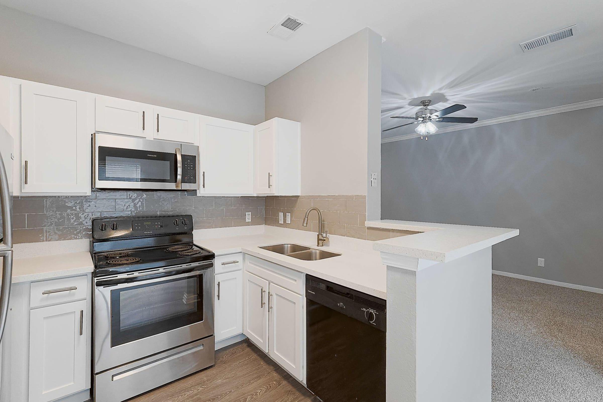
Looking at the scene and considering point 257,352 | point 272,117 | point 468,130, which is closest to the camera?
point 257,352

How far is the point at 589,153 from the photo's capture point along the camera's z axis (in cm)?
411

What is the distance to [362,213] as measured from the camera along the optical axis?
2.38 metres

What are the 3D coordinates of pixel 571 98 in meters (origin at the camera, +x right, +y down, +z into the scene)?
(3.76, -1.42, 3.98)

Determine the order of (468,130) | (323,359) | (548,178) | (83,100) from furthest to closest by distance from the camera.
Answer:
(468,130) > (548,178) > (83,100) > (323,359)

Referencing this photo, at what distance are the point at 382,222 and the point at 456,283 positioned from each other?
3.07 ft

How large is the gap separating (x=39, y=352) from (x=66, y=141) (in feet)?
4.52

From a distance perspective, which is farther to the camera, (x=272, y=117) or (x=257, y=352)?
(x=272, y=117)

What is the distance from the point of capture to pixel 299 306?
1.96 metres

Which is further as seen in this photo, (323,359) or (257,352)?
(257,352)

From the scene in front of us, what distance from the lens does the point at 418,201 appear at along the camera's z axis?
6.10m

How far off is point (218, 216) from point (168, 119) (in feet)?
3.72

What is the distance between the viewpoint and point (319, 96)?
2783 mm

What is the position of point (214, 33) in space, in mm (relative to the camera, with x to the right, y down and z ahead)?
(-751, -1442, 2459)

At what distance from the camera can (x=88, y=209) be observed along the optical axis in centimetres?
238

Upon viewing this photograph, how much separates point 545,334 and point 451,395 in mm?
2336

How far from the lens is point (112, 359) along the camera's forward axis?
1.90 metres

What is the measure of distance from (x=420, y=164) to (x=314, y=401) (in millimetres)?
5191

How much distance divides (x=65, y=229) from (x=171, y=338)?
123 cm

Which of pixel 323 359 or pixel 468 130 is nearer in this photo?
pixel 323 359

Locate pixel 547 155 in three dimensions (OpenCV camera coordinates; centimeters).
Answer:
(381, -70, 443)

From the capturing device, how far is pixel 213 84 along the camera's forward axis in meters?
3.17

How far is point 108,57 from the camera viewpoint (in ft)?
8.35
